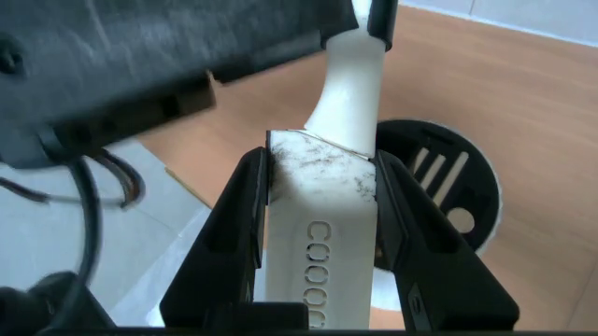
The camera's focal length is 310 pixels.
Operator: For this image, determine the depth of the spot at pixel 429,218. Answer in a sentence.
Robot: The distance between the lens and the spot at pixel 429,218 is 9 cm.
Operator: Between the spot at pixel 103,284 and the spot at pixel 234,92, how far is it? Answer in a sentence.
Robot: Measured point to point, the spot at pixel 234,92 and the spot at pixel 103,284 are 109 cm apart.
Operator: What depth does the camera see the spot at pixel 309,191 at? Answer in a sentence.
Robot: Relative to the camera, the spot at pixel 309,191 sits at a depth of 12 cm.
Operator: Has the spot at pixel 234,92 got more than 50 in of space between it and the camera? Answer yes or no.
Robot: no
